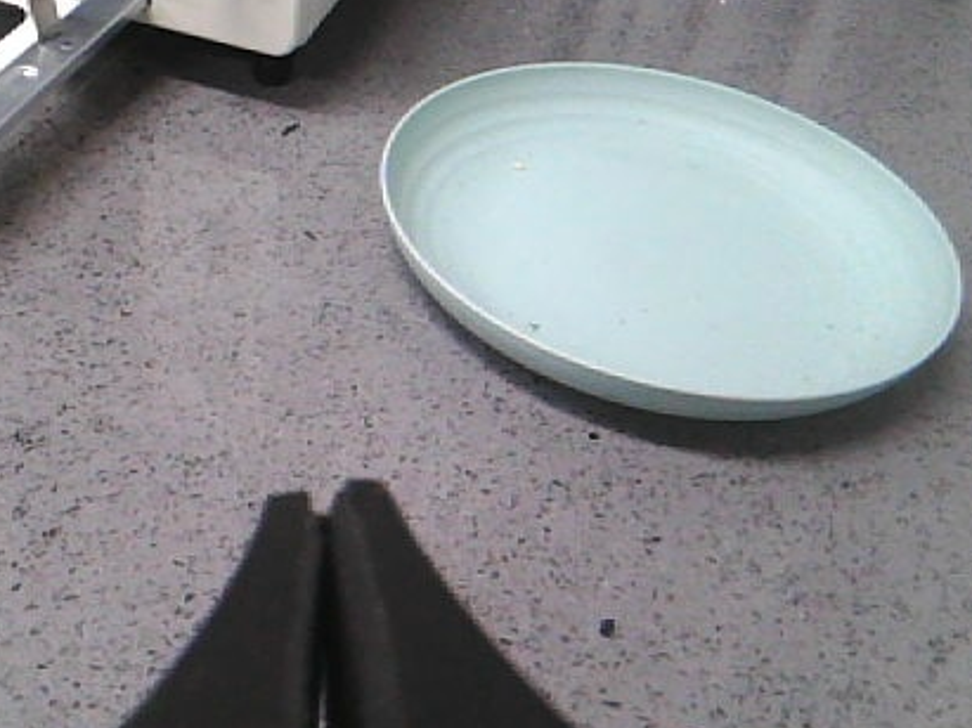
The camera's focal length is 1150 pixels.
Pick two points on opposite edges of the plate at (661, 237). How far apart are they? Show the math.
Real span ≈ 19.4 cm
Opposite edges: (381, 171), (957, 315)
Span in the image = √((957 - 381)² + (315 - 171)²) = 594 px
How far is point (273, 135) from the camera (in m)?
0.473
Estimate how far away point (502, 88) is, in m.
0.478
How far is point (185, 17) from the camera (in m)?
0.473
